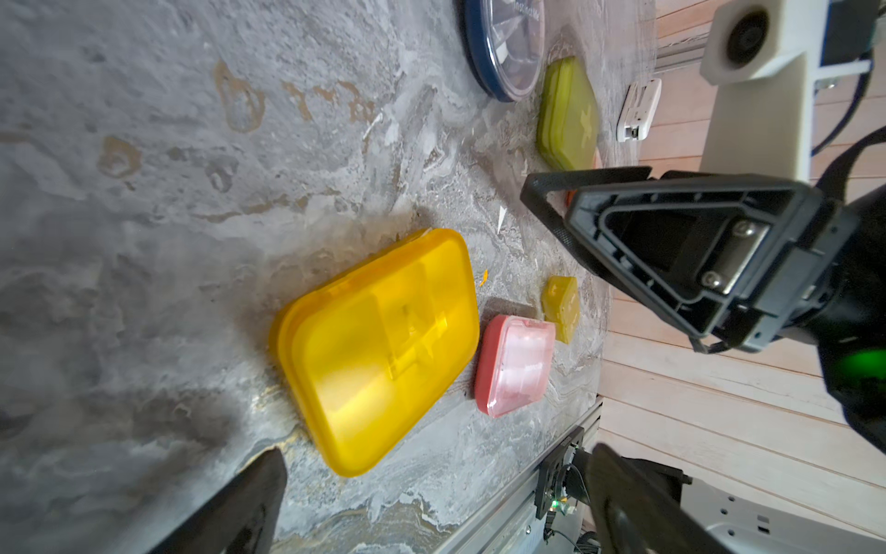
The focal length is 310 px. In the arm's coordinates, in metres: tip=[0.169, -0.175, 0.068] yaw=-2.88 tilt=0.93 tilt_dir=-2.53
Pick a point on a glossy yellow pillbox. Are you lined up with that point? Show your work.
Glossy yellow pillbox: at (378, 350)
Going straight down, the gripper lands at: (362, 415)
Offset right in the image ~ 0.008 m
Offset up in the image ~ 0.023 m
Image right, in the arm's axes = (cos(yaw), sin(yaw)) = (cos(-2.88), sin(-2.88)) = (-0.966, -0.259)
Image up, in the arm's axes = (-sin(yaw), cos(yaw)) = (0.259, -0.966)
Move = offset right * image right + offset up * image up = 0.008 * (-0.966, -0.259) + 0.023 * (0.259, -0.966) = (-0.002, -0.024) m
Goal = tip + move = (0.169, -0.175) + (-0.002, -0.024) = (0.167, -0.199) m
Length of the move = sqrt((-0.002)**2 + (-0.024)**2) = 0.024 m
Lined up (within 0.02 m)? 0.024 >= 0.02, so no
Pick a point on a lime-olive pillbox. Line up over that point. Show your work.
Lime-olive pillbox: at (568, 116)
Going straight down, the gripper lands at: (362, 415)
Offset right in the image ~ 0.202 m
Offset up in the image ~ 0.140 m
Image right, in the arm's axes = (cos(yaw), sin(yaw)) = (cos(-2.88), sin(-2.88)) = (-0.966, -0.259)
Image up, in the arm's axes = (-sin(yaw), cos(yaw)) = (0.259, -0.966)
Move = offset right * image right + offset up * image up = 0.202 * (-0.966, -0.259) + 0.140 * (0.259, -0.966) = (-0.159, -0.188) m
Goal = tip + move = (0.169, -0.175) + (-0.159, -0.188) = (0.010, -0.363) m
Length of the move = sqrt((-0.159)**2 + (-0.188)**2) = 0.246 m
Lined up to begin with (within 0.02 m)? 0.246 >= 0.02, so no
